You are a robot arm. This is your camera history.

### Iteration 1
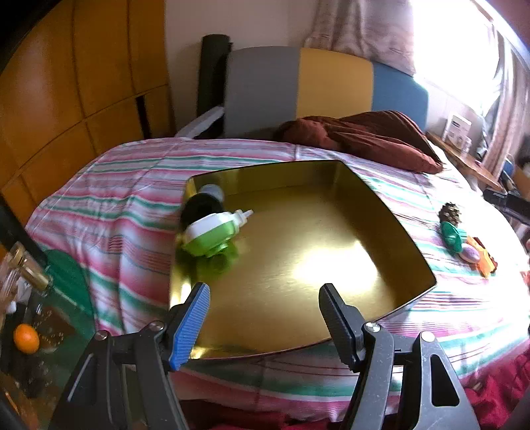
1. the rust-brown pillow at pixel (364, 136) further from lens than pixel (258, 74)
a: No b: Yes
a
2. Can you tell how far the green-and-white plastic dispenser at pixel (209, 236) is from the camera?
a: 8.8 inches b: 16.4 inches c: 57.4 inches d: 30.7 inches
a
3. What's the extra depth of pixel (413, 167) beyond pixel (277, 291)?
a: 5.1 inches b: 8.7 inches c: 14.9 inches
b

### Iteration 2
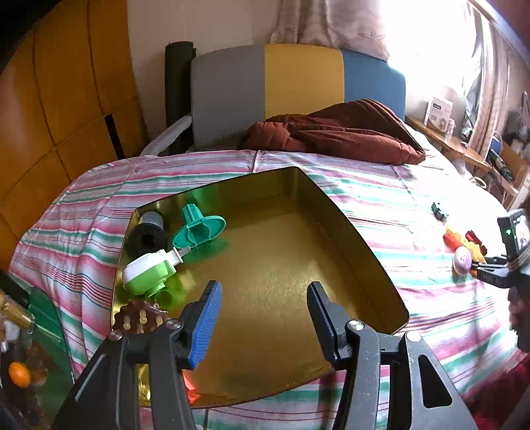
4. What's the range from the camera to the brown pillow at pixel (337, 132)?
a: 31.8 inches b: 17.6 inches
b
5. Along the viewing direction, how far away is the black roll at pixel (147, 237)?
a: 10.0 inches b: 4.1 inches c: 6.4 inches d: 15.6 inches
a
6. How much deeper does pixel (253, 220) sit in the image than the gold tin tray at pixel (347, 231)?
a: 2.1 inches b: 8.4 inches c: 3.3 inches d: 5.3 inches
c
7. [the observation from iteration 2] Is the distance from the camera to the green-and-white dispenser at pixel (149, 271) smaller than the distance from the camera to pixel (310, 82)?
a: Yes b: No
a
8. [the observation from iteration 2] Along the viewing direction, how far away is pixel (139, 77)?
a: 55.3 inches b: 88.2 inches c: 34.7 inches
c
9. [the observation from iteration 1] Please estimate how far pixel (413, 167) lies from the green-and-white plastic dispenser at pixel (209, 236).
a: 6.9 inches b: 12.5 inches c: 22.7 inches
c
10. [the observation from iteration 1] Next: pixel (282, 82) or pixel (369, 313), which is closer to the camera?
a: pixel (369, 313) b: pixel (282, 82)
a
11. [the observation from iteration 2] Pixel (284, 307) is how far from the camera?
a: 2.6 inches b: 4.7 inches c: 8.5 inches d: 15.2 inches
c
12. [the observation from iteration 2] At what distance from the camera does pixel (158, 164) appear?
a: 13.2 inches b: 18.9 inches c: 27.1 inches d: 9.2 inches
b
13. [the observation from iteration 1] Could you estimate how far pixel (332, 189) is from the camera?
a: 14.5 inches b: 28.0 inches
a
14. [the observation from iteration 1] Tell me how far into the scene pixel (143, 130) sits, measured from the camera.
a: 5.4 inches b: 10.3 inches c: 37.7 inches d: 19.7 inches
c
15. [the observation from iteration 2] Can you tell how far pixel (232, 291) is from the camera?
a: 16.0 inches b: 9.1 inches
b
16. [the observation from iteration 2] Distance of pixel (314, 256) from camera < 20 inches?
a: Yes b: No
a
